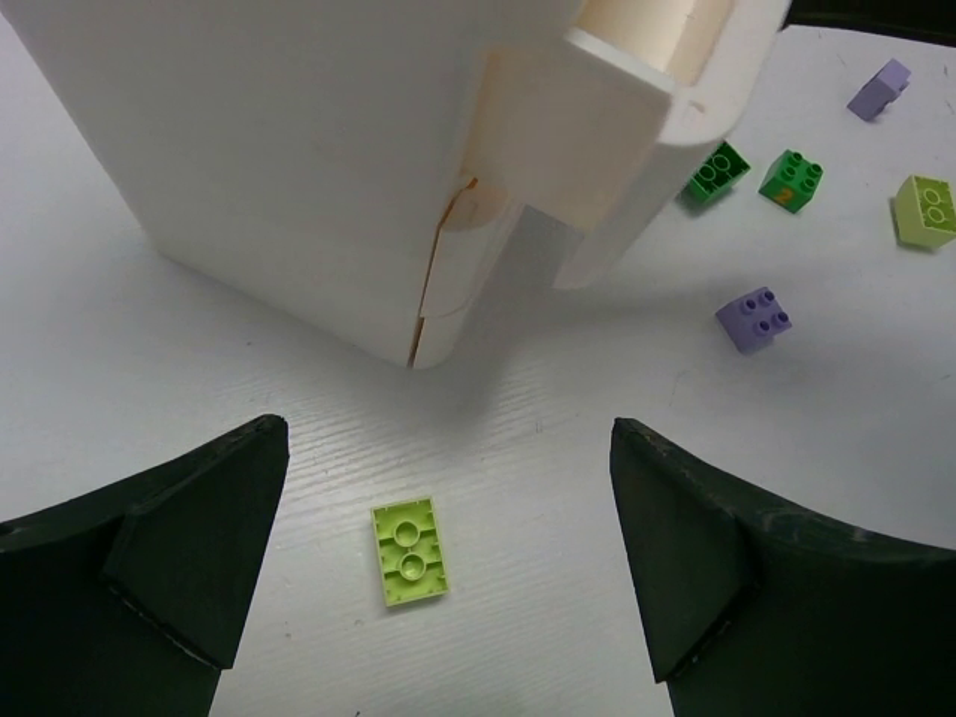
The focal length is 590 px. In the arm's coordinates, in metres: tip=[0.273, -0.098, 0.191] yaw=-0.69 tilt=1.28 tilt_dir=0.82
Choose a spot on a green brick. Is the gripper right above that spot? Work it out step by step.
Green brick: at (407, 526)
Going straight down, the gripper lands at: (398, 516)
Offset right in the picture: about 0.005 m
Offset up in the picture: about -0.005 m
Picture right, in the arm's axes = (cos(yaw), sin(yaw)) = (cos(-0.69), sin(-0.69)) = (0.771, -0.637)
Picture up, in the arm's axes = (-sin(yaw), cos(yaw)) = (0.637, 0.771)
Move = offset right * picture right + offset up * picture up = 0.005 * (0.771, -0.637) + (-0.005) * (0.637, 0.771) = (0.001, -0.007) m
Target = tip + move = (0.273, -0.098) + (0.001, -0.007) = (0.274, -0.105) m
Length of the move = sqrt(0.001^2 + (-0.007)^2) = 0.007 m
Lined up (within 0.02 m)? 0.007 < 0.02, so yes
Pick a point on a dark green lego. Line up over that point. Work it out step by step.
Dark green lego: at (725, 165)
Going straight down, the gripper lands at: (398, 516)
Offset right in the picture: about 0.217 m
Offset up in the picture: about 0.245 m
Picture right, in the arm's axes = (cos(yaw), sin(yaw)) = (cos(-0.69), sin(-0.69)) = (0.771, -0.637)
Picture up, in the arm's axes = (-sin(yaw), cos(yaw)) = (0.637, 0.771)
Move = offset right * picture right + offset up * picture up = 0.217 * (0.771, -0.637) + 0.245 * (0.637, 0.771) = (0.323, 0.051) m
Target = tip + move = (0.273, -0.098) + (0.323, 0.051) = (0.596, -0.047) m
Length of the move = sqrt(0.323^2 + 0.051^2) = 0.327 m
Lined up already (within 0.02 m)? 0.327 >= 0.02, so no
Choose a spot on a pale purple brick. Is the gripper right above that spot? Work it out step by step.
Pale purple brick: at (752, 320)
Going straight down, the gripper lands at: (398, 516)
Offset right in the picture: about 0.219 m
Offset up in the picture: about 0.126 m
Picture right, in the arm's axes = (cos(yaw), sin(yaw)) = (cos(-0.69), sin(-0.69)) = (0.771, -0.637)
Picture up, in the arm's axes = (-sin(yaw), cos(yaw)) = (0.637, 0.771)
Move = offset right * picture right + offset up * picture up = 0.219 * (0.771, -0.637) + 0.126 * (0.637, 0.771) = (0.249, -0.042) m
Target = tip + move = (0.273, -0.098) + (0.249, -0.042) = (0.522, -0.140) m
Length of the move = sqrt(0.249^2 + (-0.042)^2) = 0.253 m
Lined up (within 0.02 m)? 0.253 >= 0.02, so no
